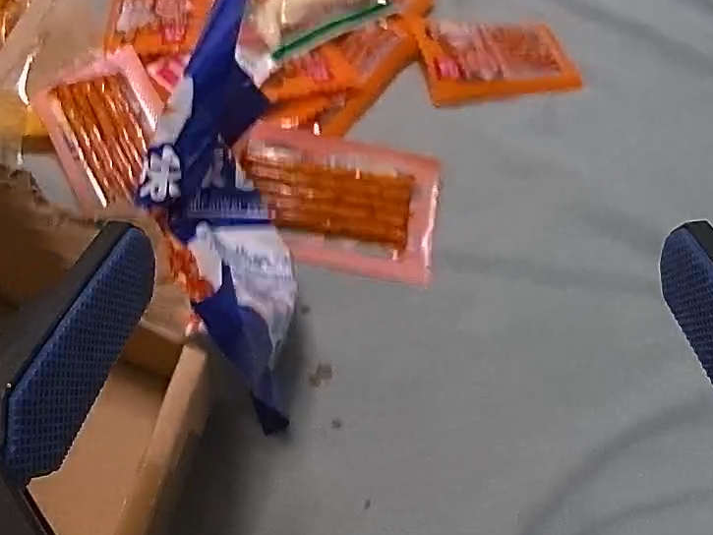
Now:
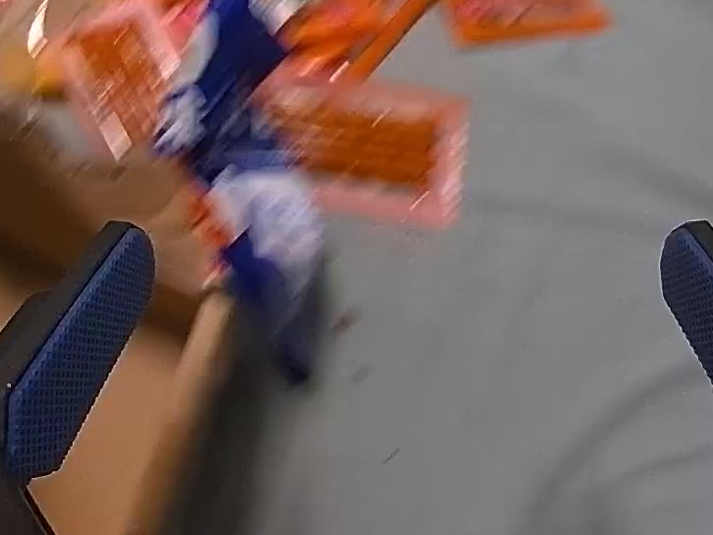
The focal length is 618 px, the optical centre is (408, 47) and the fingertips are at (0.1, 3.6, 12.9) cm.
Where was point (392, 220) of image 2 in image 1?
[368, 275]
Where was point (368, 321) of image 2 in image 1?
[343, 374]
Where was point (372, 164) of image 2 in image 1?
[348, 220]
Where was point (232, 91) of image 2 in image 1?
[213, 145]
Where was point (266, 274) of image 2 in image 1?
[241, 326]
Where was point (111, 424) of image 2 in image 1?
[90, 466]
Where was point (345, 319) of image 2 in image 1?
[320, 372]
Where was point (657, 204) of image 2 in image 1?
[633, 260]
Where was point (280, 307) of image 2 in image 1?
[256, 358]
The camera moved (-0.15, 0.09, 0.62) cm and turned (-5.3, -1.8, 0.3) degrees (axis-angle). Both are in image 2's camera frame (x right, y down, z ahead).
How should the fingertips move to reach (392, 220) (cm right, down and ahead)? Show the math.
Same point in image 1: (368, 275)
Lens distortion: small
Corrected for the turn = (368, 275) rotated by (5.3, 1.8, -0.3) degrees = (389, 212)
Disparity in y = 212 − 220 = -8 px, too small to triangulate
Depth ≈ 27.3 cm
Right of the camera ≈ -0.7 cm
Down from the camera ≈ 7.9 cm
Offset = (right, down, depth) − fingertips = (-0.7, 7.9, 27.3) − (0.1, 3.6, 12.9) = (-0.8, 4.3, 14.4) cm
Between the fingers? no
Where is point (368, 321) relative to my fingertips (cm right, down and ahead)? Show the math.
Same point in image 1: (343, 374)
Lens distortion: too large to triangulate
Depth ≈ 23.8 cm
Right of the camera ≈ -1.7 cm
Down from the camera ≈ 11.4 cm
Offset = (right, down, depth) − fingertips = (-1.7, 11.4, 23.8) − (0.1, 3.6, 12.9) = (-1.8, 7.8, 10.9) cm
Between the fingers? no
